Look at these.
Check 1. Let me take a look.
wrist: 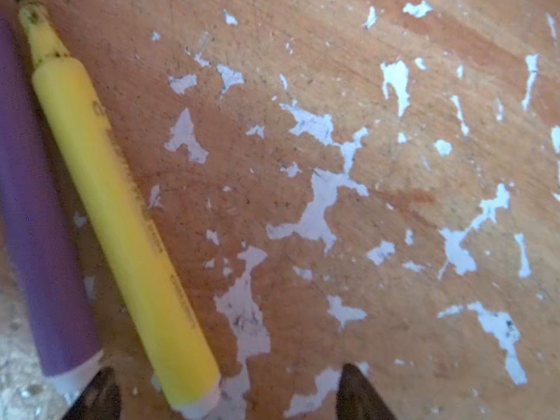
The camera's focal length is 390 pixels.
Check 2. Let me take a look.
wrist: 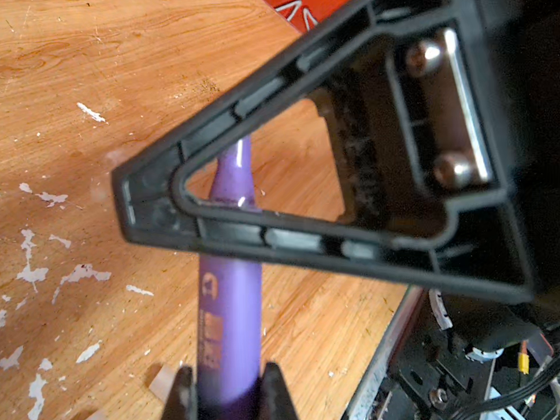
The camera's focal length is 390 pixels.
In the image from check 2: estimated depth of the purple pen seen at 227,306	84 mm
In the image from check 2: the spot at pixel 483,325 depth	351 mm
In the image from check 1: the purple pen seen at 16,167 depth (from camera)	93 mm
